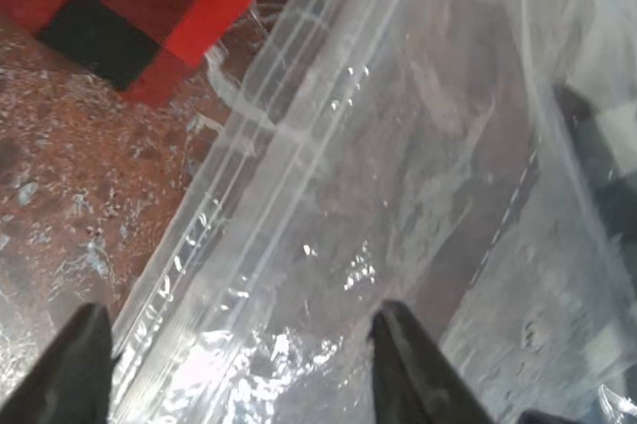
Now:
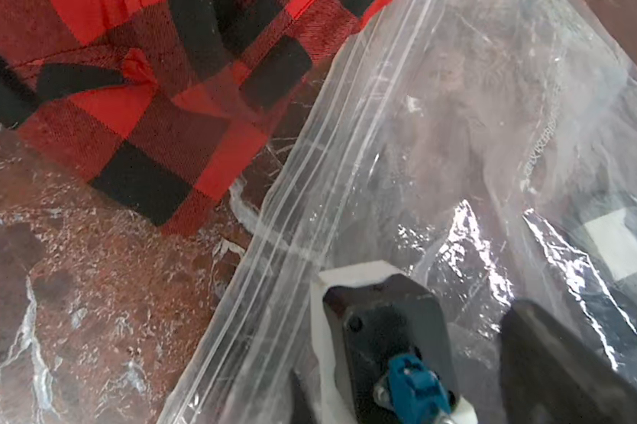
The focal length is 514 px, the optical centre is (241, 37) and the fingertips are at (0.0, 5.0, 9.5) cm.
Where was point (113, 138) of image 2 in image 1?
out of view
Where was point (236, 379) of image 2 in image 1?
[213, 265]
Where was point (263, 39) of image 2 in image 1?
out of view
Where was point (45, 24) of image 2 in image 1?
out of view
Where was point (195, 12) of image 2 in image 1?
out of view
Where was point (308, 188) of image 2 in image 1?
[297, 63]
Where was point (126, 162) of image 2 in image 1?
[80, 14]
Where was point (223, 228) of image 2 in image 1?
[199, 101]
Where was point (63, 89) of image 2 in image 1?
out of view
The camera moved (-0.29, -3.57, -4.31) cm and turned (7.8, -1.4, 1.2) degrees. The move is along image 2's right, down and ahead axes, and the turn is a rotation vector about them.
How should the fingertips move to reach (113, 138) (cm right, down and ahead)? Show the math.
In image 1: out of view, so can't triangulate
Depth ≈ 24.0 cm
Right of the camera ≈ -6.0 cm
Down from the camera ≈ 4.4 cm
Offset = (right, down, depth) - fingertips = (-6.0, 4.4, 24.0) - (0.0, 5.0, 9.5) = (-6.0, -0.6, 14.5) cm
Is that point where the fingertips would close? no
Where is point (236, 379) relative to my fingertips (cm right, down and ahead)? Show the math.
In image 1: (213, 265)
Lens distortion: small, but non-square pixels can throw off triangulation
Depth ≈ 26.6 cm
Right of the camera ≈ -0.3 cm
Down from the camera ≈ 16.6 cm
Offset = (right, down, depth) - fingertips = (-0.3, 16.6, 26.6) - (0.0, 5.0, 9.5) = (-0.3, 11.6, 17.1) cm
Is that point where the fingertips would close? no
